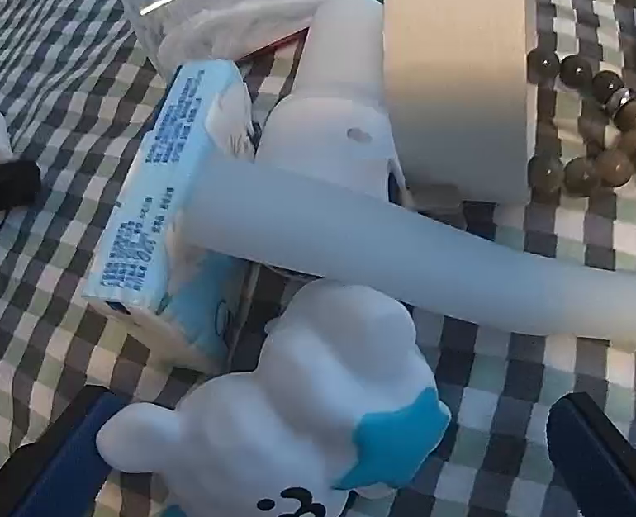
Between point 539,432 and point 191,13, the one lying at greater depth is point 191,13.
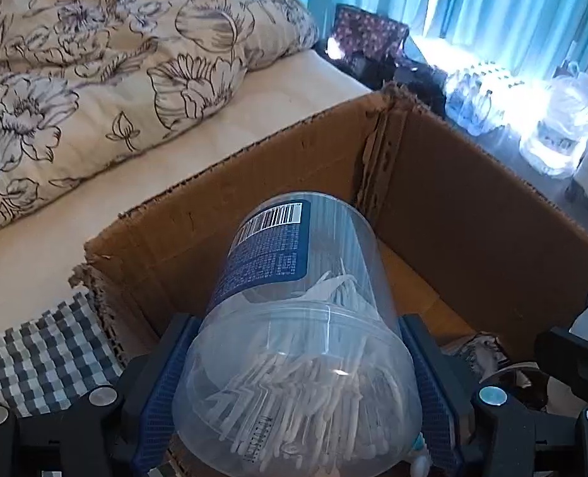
Between point 261,73 and point 156,26, the one lying at greater depth is point 261,73.
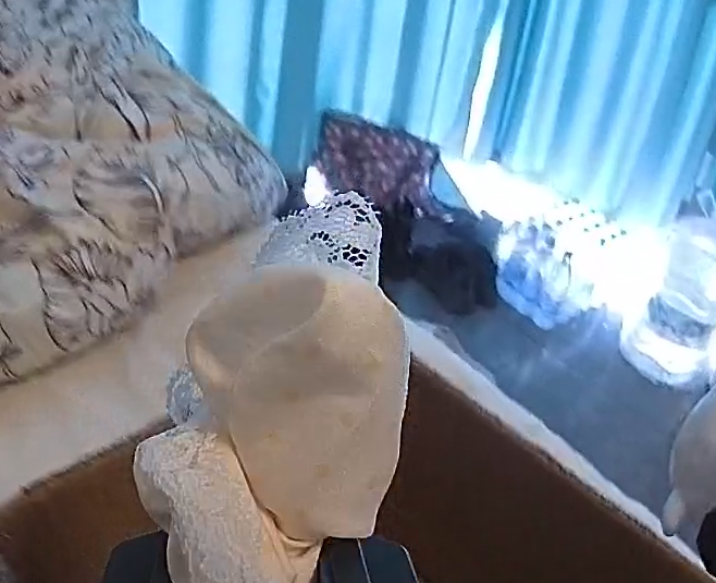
Between point 651,41 and point 97,186, the one lying at greater depth is point 651,41.
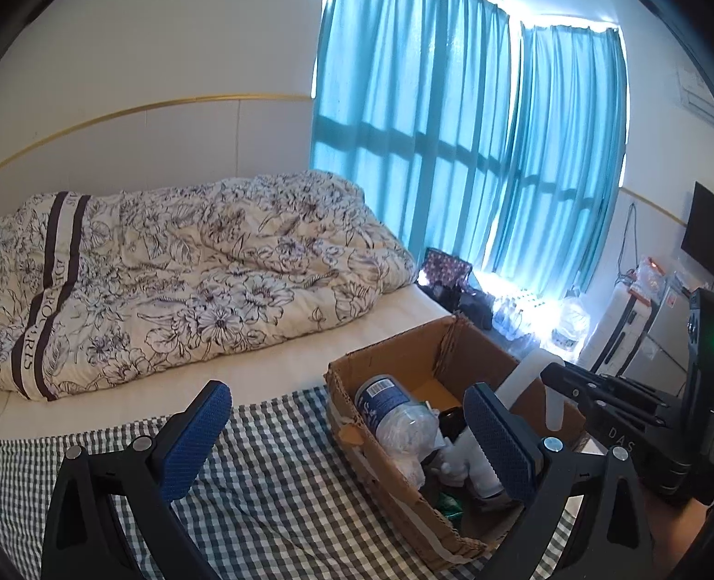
Between point 160,105 and point 460,242, the one lying at greater depth is point 460,242.
